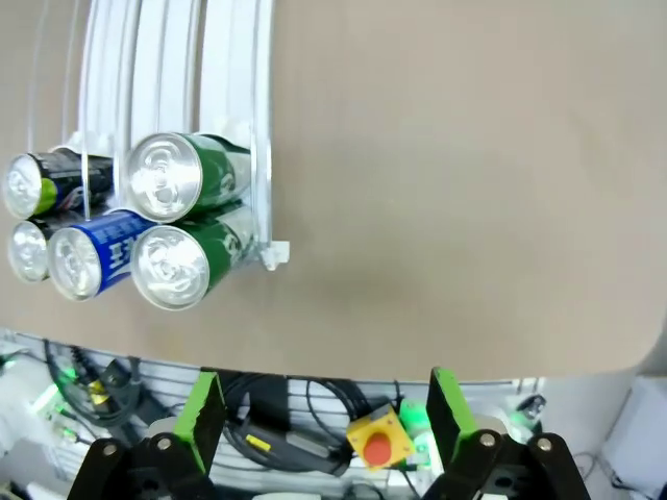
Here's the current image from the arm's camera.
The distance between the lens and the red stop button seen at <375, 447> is 45 cm.
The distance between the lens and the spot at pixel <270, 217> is 34 cm.
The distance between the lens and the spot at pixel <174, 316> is 37 cm.
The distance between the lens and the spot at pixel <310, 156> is 33 cm.
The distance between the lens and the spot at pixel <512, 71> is 29 cm.
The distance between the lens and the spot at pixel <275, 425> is 55 cm.
